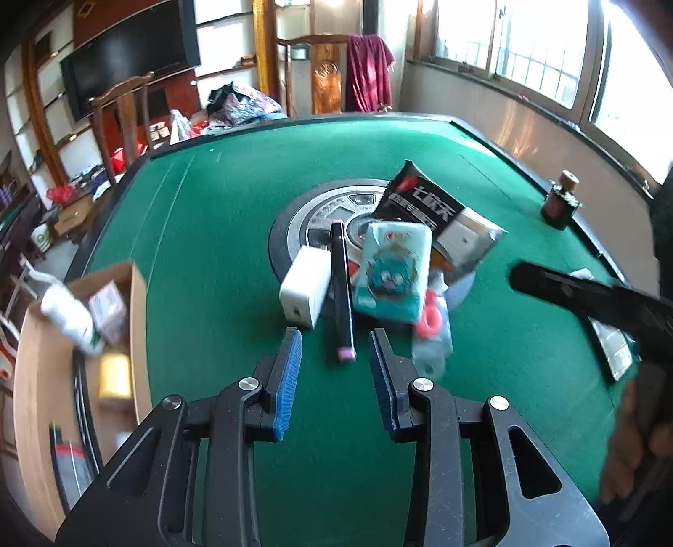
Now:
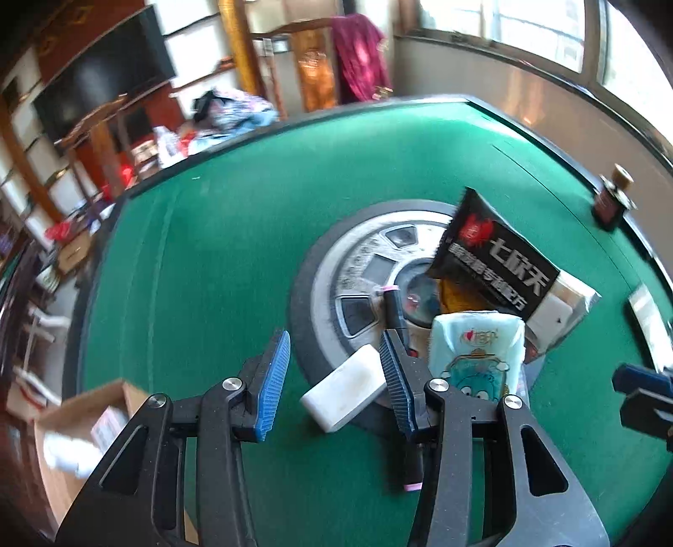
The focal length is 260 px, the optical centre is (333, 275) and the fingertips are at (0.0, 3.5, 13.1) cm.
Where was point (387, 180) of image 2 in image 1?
[363, 166]
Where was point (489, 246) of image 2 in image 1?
[413, 191]
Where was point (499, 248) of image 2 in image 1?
[419, 192]
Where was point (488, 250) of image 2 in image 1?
[412, 193]
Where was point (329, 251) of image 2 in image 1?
[307, 202]
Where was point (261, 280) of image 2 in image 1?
[252, 215]
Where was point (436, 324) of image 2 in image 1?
[369, 229]
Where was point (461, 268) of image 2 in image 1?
[393, 205]
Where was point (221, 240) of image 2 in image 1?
[226, 191]
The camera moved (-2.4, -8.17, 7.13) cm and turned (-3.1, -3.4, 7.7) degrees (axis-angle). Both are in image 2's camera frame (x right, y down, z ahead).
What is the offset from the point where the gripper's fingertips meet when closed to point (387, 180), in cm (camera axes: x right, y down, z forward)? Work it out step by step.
In image 1: (363, 166)
Lens distortion: too large to triangulate
Depth ≈ 29.6 cm
Right of the camera ≈ 6.6 cm
Down from the camera ≈ -11.5 cm
From the fingertips = (right, down, depth) − fingertips = (6.6, -11.5, 29.6) − (0.0, 3.5, 13.1) = (6.6, -15.0, 16.5) cm
If I closed now, would that point be between the fingertips? no
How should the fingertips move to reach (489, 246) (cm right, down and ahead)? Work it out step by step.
In image 1: (413, 191)
Lens distortion: too large to triangulate
Depth ≈ 14.3 cm
Right of the camera ≈ 10.0 cm
Down from the camera ≈ -1.8 cm
From the fingertips = (right, down, depth) − fingertips = (10.0, -1.8, 14.3) − (0.0, 3.5, 13.1) = (10.0, -5.3, 1.2) cm
If I closed now, would that point be between the fingertips? no
